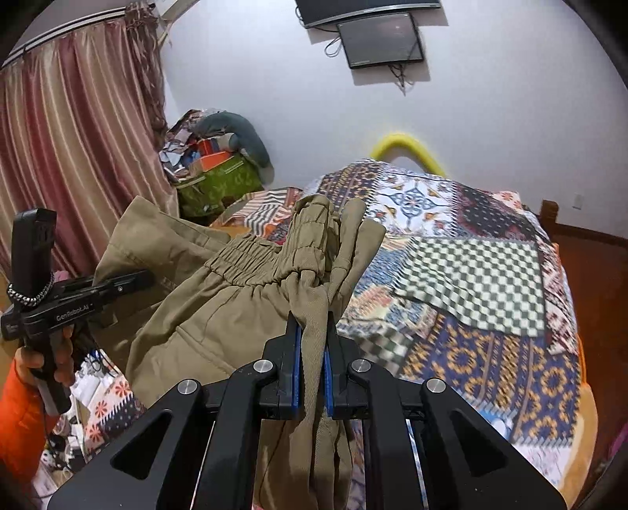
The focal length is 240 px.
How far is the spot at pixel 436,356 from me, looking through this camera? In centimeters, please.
25.3
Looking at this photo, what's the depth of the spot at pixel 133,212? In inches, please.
8.4
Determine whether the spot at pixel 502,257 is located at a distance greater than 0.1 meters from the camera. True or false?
true
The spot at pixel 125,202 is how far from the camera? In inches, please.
49.8
